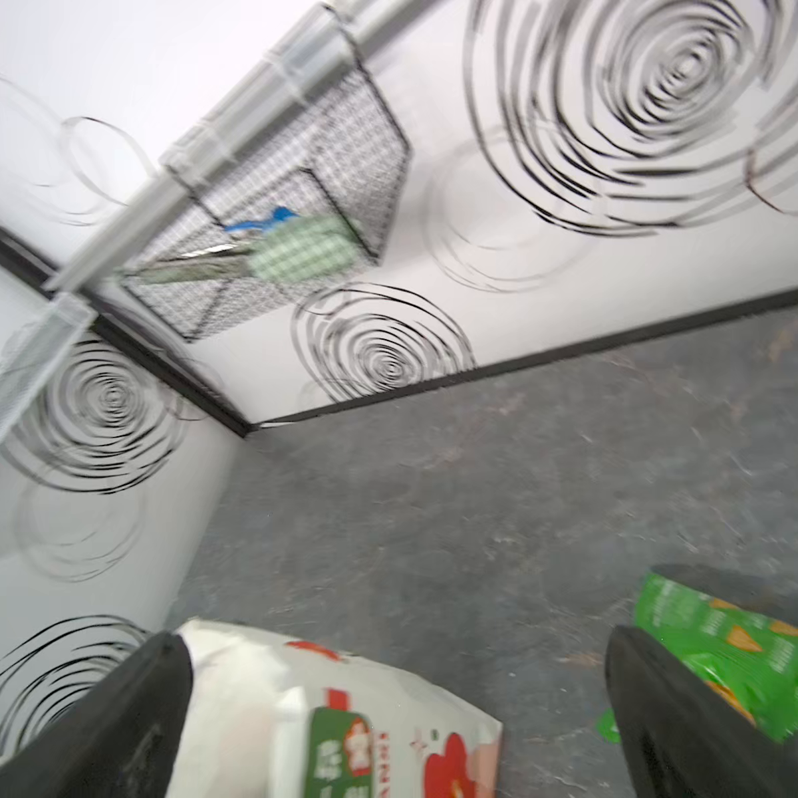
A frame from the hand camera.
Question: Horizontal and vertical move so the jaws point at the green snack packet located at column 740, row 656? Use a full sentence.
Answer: For a straight-on approach to the green snack packet located at column 740, row 656, shift the end effector 21.5 cm right and 17.5 cm down.

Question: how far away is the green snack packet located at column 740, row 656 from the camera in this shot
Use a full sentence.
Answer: The estimated depth of the green snack packet located at column 740, row 656 from the camera is 28.2 cm.

